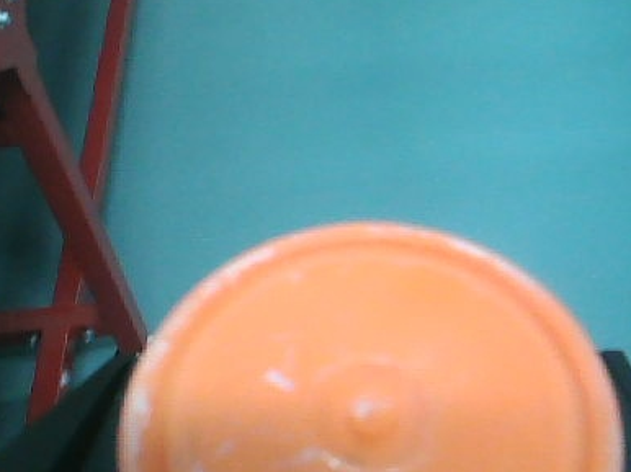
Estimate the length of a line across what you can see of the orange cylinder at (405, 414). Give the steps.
Real size ≈ 6.0 cm
Opposite edges: (123, 414), (617, 414)
Size in pixels = 617 − 123 = 494 px
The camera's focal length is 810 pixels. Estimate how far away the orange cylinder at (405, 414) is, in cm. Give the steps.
Distance = focal length × real size ÷ size in pixels = 810 × 6.0 ÷ 494 = 9.8 cm
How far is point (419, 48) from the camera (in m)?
1.772
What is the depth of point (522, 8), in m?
1.851
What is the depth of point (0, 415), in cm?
122.8
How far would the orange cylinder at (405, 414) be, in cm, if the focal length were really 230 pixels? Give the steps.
Distance = focal length × real size ÷ size in pixels = 230 × 6.0 ÷ 494 = 2.8 cm
